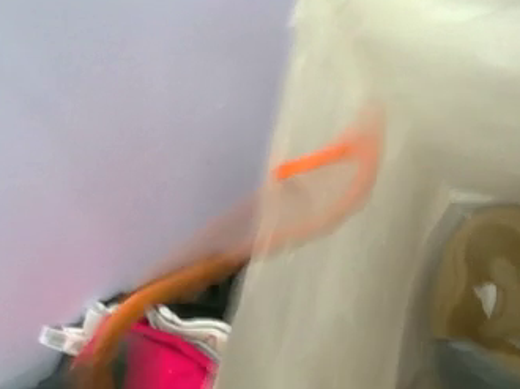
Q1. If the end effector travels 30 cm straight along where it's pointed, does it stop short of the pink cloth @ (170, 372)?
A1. no

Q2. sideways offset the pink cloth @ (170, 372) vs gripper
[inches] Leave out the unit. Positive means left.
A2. +3.6

